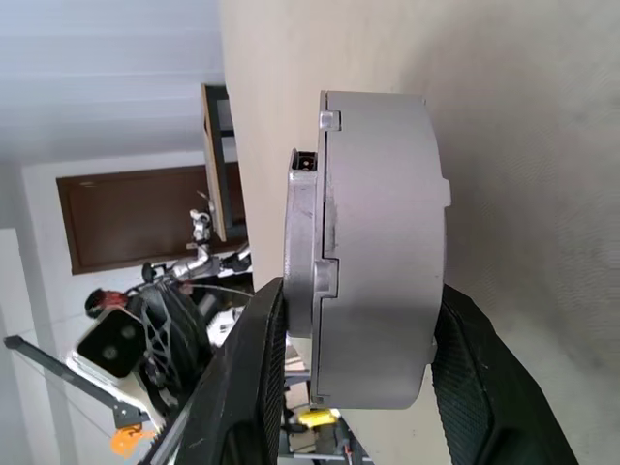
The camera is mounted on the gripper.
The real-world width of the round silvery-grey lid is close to 35 mm.
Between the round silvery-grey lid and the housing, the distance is 21 mm.
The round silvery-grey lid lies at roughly 86 mm from the camera.
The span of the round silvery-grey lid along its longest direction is 75 mm.
